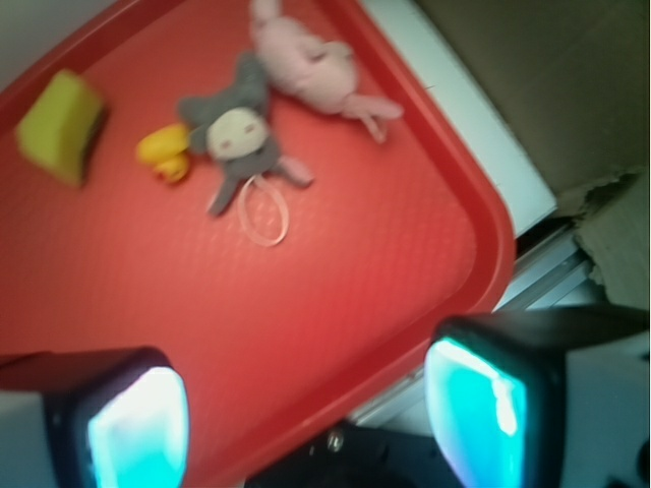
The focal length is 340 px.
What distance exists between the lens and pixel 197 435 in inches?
7.93

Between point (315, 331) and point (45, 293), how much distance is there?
0.583 feet

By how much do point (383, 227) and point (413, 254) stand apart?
0.082 feet

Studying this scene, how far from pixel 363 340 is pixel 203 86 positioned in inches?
7.55

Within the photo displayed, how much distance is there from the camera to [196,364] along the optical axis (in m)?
0.204

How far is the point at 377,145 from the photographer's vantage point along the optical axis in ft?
0.695

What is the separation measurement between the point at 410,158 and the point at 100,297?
0.216 metres

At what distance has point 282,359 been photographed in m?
0.204

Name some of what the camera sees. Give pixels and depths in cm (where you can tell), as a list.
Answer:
- grey plush mouse [238,132]: 18.6 cm
- yellow sponge wedge [59,128]
- red tray [386,264]: 20.7 cm
- pink bunny [305,63]
- yellow rubber duck [163,151]

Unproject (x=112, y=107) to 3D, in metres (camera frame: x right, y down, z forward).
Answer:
(-0.131, -0.094, 0.215)

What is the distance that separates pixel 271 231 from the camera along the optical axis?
0.685 feet

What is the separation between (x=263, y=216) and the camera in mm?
209

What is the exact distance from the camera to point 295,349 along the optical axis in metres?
0.204

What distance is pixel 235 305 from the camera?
0.206m

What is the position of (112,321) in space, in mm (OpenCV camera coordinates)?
(-124, 46, 207)
